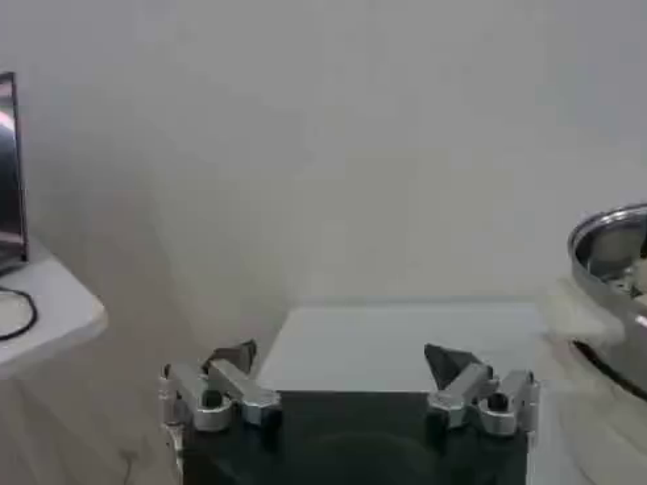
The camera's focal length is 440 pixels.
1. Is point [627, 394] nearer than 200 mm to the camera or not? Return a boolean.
False
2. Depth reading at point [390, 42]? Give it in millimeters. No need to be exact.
631 mm
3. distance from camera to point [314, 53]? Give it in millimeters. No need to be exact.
660 mm
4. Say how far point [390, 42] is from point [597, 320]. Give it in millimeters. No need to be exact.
475 mm
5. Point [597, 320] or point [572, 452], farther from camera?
Point [572, 452]
